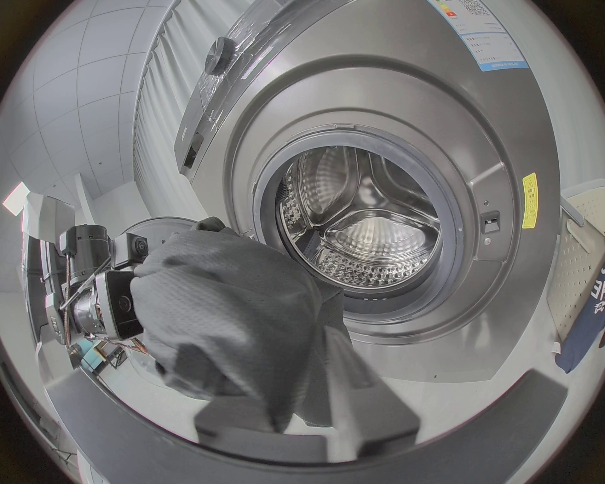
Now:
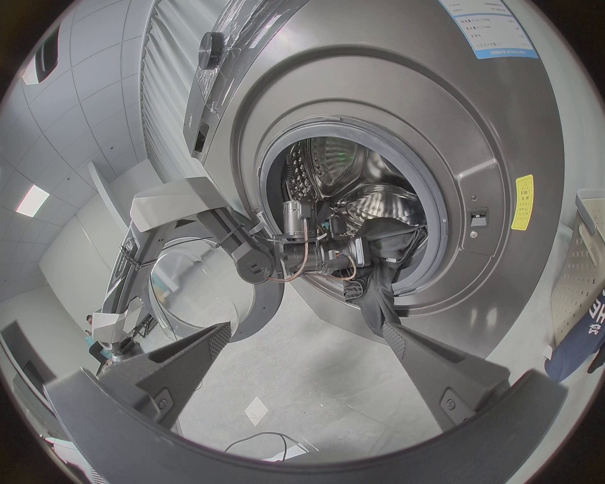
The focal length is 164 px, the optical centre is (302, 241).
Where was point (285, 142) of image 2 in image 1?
[288, 153]
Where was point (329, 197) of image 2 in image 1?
[318, 226]
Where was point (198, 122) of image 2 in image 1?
[192, 135]
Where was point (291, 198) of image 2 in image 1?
[284, 222]
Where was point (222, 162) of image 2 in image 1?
[213, 179]
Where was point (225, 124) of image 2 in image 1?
[222, 136]
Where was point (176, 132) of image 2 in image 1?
[165, 156]
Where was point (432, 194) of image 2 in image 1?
[447, 203]
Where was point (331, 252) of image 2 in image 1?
moved
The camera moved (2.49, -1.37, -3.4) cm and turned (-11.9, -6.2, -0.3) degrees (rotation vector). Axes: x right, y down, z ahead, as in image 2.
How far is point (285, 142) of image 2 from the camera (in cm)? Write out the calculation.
Match in image 1: (288, 153)
Lens distortion: too large to triangulate
Estimated depth ≈ 19.3 cm
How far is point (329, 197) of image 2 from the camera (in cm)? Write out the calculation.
Match in image 1: (318, 226)
Lens distortion: small
Corrected for the turn = (318, 226) rotated by (11.9, 6.2, 0.3) degrees = (337, 190)
Shift in x = 337 - 329 = 8 px, too small to triangulate
Estimated depth ≈ 60.5 cm
